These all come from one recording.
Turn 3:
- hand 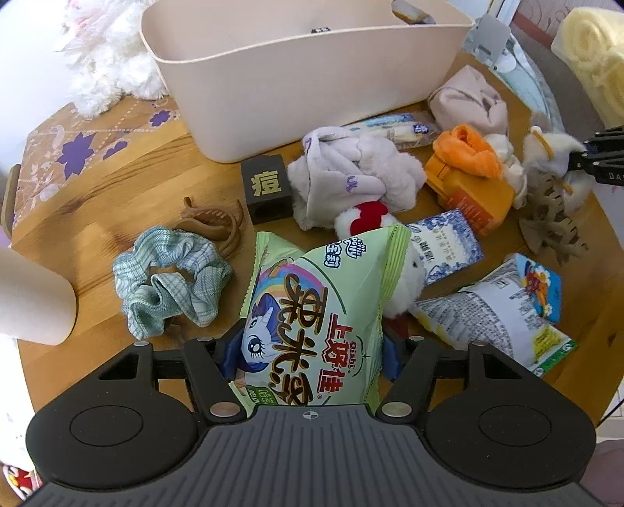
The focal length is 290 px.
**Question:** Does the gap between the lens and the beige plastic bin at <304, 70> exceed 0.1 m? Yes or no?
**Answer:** Yes

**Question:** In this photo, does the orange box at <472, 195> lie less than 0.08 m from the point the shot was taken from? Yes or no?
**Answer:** No

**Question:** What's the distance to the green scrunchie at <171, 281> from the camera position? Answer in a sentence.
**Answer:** Looking through the camera, the green scrunchie at <171, 281> is about 0.173 m away.

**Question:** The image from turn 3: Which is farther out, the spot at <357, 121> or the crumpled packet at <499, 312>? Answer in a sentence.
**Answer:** Of the spot at <357, 121> and the crumpled packet at <499, 312>, the one with the larger depth is the spot at <357, 121>.

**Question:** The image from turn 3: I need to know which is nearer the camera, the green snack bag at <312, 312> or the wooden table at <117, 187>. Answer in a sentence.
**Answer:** Comparing how far the green snack bag at <312, 312> and the wooden table at <117, 187> are from the camera, the nearer is the green snack bag.

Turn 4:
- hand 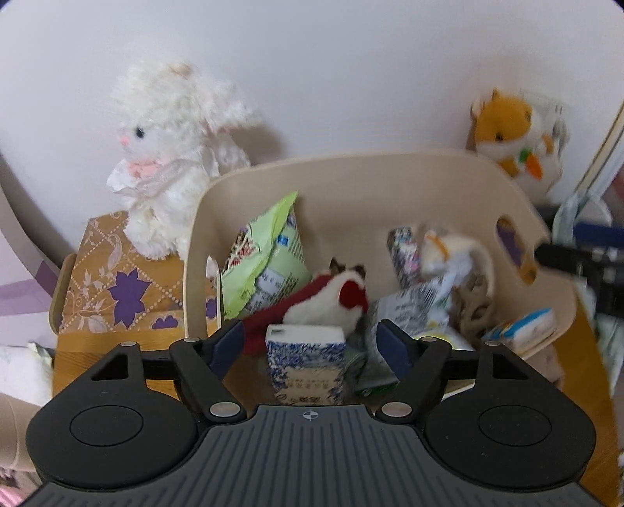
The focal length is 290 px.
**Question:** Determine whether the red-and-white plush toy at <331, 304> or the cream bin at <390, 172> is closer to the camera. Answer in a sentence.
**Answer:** Measured from the camera, the closer of the red-and-white plush toy at <331, 304> and the cream bin at <390, 172> is the red-and-white plush toy.

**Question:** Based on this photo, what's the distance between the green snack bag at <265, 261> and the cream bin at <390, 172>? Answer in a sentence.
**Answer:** The actual distance between the green snack bag at <265, 261> and the cream bin at <390, 172> is close to 0.155 m.

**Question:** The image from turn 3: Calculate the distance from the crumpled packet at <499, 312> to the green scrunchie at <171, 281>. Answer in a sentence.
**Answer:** The real-world distance between the crumpled packet at <499, 312> and the green scrunchie at <171, 281> is approximately 0.213 m.

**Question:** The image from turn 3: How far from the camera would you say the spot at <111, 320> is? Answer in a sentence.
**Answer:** The spot at <111, 320> has a depth from the camera of 0.194 m.

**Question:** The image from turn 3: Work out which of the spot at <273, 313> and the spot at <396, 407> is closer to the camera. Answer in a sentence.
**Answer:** Checking the spot at <273, 313> against the spot at <396, 407>, the one with less depth is the spot at <396, 407>.

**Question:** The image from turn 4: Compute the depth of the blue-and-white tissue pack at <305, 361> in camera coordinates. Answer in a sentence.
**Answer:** The camera is separated from the blue-and-white tissue pack at <305, 361> by 0.170 m.

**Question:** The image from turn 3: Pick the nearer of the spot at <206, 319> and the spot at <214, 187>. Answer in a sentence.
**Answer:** Between the spot at <206, 319> and the spot at <214, 187>, the one more in the foreground is the spot at <206, 319>.

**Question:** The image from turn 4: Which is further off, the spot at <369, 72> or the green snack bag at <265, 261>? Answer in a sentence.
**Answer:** As for the spot at <369, 72> and the green snack bag at <265, 261>, the farther away is the spot at <369, 72>.

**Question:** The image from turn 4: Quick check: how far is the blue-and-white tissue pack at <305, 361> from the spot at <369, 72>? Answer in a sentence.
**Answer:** The blue-and-white tissue pack at <305, 361> and the spot at <369, 72> sit about 0.311 m from each other.

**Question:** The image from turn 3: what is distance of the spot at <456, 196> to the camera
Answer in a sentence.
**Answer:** Seen from the camera, the spot at <456, 196> lies at a depth of 0.211 m.

